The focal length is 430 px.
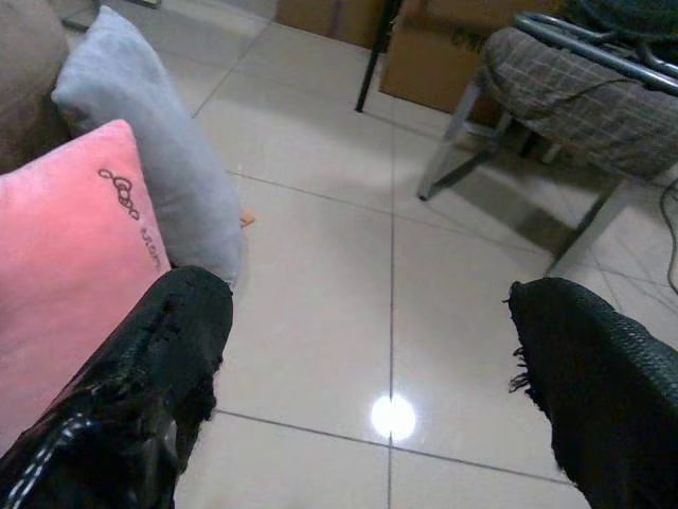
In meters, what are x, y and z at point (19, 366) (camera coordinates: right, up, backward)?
(-0.270, -0.097, -0.366)

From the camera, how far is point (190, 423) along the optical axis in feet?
0.240

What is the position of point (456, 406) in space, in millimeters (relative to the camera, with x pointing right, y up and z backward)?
(190, -256, -714)

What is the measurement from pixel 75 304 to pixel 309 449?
372 millimetres

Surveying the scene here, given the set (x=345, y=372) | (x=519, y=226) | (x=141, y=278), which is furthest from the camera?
(x=519, y=226)

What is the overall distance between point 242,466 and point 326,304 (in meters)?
0.307

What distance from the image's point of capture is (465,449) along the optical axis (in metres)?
0.669

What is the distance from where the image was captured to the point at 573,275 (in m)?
1.022

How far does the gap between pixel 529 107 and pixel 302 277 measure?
530 mm

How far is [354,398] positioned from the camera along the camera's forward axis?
2.243 feet

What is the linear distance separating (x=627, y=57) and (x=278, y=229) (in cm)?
82.4

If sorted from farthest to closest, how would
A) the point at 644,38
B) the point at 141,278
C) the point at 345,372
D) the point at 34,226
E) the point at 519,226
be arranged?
the point at 519,226
the point at 644,38
the point at 345,372
the point at 141,278
the point at 34,226

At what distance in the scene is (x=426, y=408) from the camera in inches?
27.57

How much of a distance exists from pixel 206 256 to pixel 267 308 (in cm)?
14.3

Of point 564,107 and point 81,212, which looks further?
point 564,107

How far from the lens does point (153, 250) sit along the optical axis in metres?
0.501

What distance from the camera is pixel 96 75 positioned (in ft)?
1.651

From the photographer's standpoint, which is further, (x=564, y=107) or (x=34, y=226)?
(x=564, y=107)

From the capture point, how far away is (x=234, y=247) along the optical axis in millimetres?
745

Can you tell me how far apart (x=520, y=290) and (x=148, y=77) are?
0.611 m

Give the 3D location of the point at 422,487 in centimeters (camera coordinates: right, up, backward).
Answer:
(11.6, -33.4, -61.5)

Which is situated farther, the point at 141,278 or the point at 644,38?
the point at 644,38

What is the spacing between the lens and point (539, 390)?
0.090m
